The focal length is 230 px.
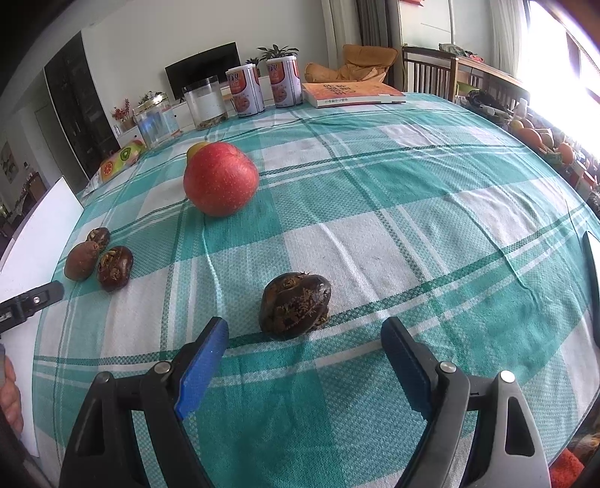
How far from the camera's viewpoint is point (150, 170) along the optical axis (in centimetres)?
33.5

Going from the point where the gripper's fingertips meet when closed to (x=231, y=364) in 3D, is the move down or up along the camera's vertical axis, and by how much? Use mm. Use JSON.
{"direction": "down", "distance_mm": 23}

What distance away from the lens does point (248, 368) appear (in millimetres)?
114

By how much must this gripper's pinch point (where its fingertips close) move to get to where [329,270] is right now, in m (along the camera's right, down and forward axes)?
(0.015, -0.028, 0.021)

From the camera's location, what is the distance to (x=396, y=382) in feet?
0.326

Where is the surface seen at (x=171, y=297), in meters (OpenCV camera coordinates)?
(-0.099, 0.029, 0.151)

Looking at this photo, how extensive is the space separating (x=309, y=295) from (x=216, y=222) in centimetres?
13.3

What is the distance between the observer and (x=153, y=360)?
120 mm

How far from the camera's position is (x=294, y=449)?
0.084m

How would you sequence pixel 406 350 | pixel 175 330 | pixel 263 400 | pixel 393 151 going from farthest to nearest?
1. pixel 393 151
2. pixel 175 330
3. pixel 263 400
4. pixel 406 350

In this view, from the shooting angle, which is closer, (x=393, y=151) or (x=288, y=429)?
(x=288, y=429)

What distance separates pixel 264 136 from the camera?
319 mm

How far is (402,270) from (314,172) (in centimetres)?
14.1

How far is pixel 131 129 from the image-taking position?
1926mm

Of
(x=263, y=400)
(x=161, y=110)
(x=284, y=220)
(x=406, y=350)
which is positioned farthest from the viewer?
(x=161, y=110)

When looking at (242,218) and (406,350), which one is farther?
(242,218)

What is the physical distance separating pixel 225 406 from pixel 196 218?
0.561 feet

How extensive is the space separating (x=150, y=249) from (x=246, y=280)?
12.1cm

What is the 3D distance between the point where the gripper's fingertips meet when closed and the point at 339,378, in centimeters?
3.8

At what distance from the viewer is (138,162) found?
395 millimetres

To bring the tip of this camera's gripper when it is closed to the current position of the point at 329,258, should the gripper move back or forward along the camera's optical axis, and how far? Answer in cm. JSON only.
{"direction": "forward", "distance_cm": 2.7}

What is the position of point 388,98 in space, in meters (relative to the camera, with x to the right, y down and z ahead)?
(0.180, -0.338, 0.379)

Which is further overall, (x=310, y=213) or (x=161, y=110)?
(x=161, y=110)

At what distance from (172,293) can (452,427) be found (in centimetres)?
18.2

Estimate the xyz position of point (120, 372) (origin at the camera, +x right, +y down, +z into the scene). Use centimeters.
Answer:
(-13.5, 8.4, 11.3)

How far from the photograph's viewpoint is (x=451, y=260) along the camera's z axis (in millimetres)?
141

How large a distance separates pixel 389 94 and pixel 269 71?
0.851 feet
